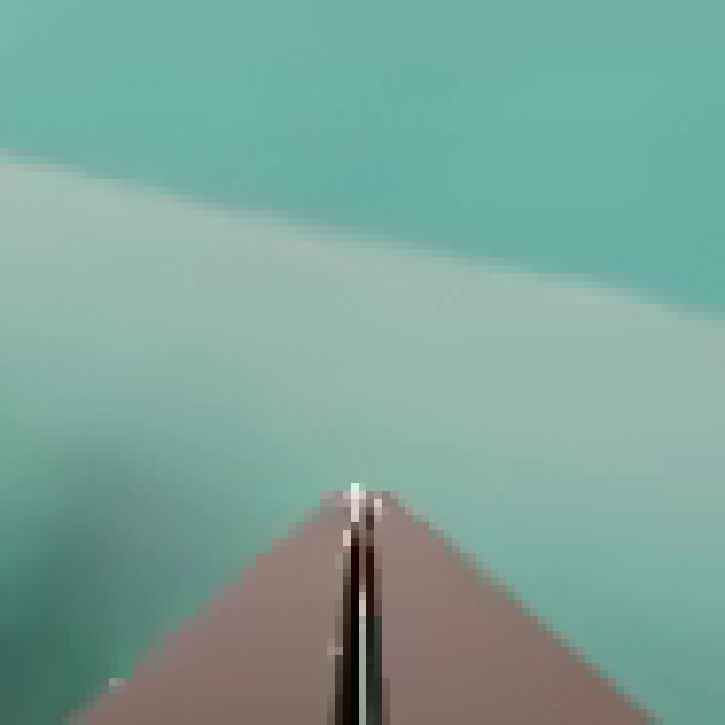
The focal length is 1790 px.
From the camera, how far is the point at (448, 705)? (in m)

0.125

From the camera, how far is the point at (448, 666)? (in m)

0.131

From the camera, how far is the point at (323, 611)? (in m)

0.139

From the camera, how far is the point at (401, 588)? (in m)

0.146

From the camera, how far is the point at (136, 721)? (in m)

0.118

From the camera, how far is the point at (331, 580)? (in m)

0.146

